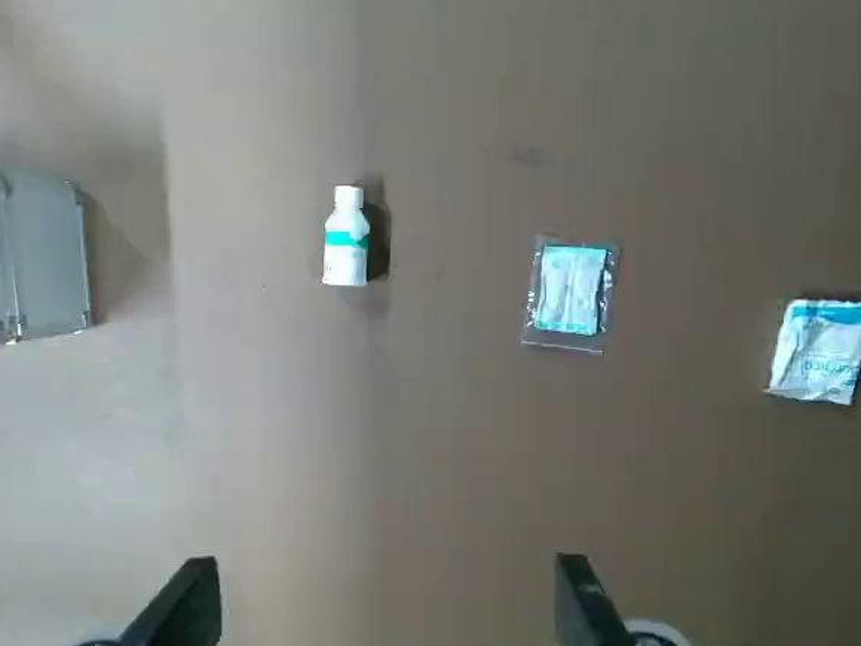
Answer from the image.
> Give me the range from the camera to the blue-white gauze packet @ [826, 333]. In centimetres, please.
59.9 cm
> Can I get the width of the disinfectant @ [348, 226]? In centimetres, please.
4.2 cm
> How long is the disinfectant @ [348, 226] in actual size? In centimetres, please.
10.0 cm
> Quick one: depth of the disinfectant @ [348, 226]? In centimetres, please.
57.3 cm
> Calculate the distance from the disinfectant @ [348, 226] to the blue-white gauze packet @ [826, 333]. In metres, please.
0.510 m
